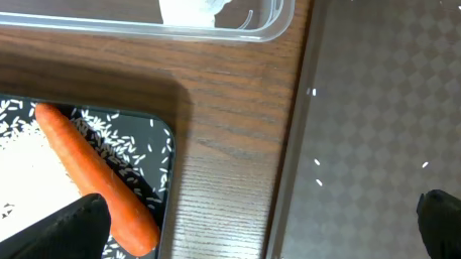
1. Shift the hand to face the carrot at (133, 229): how much over and up or down? (Unit: centimetres) Leave out the unit. Count left and down as positive.
(9.8, 12.8)
2. The carrot at (133, 229): still ahead of the fingertips after they advance 6 centimetres in the direction they face? Answer yes or no.
Yes.
